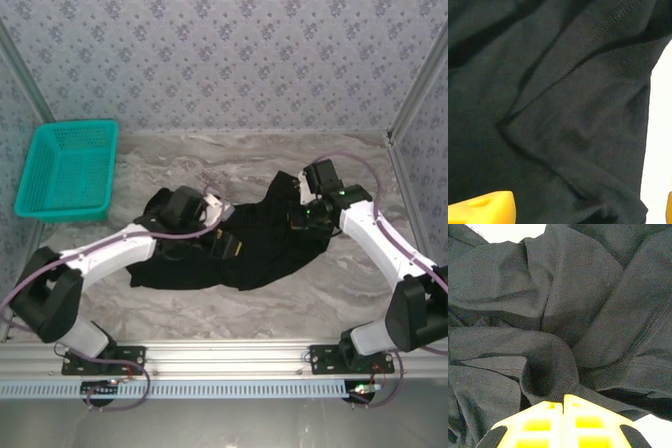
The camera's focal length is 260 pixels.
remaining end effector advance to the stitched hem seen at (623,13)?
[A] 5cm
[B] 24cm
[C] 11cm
[C] 11cm
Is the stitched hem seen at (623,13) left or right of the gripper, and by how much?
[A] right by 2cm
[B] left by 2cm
[A] right by 2cm
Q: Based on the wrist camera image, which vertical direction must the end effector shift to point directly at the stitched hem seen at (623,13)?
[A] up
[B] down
[A] up
